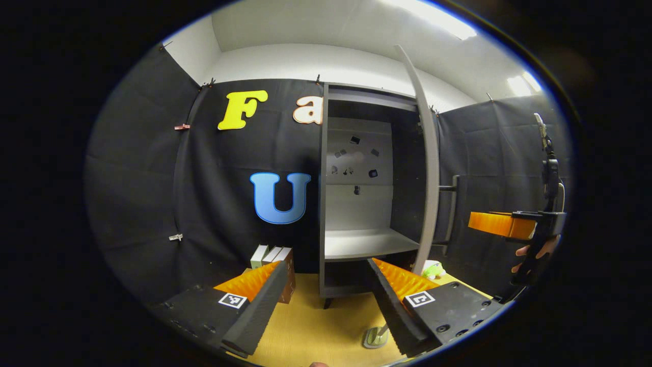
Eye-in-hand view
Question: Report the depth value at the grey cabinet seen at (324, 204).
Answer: Approximately 44 centimeters.

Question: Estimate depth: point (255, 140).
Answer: The depth is 80 centimeters.

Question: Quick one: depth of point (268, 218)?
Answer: That's 82 centimeters.

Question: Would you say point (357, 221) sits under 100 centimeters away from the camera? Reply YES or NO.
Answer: YES.

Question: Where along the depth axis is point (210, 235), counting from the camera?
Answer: It's about 72 centimeters away.

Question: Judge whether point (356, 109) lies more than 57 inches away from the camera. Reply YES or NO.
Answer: NO.

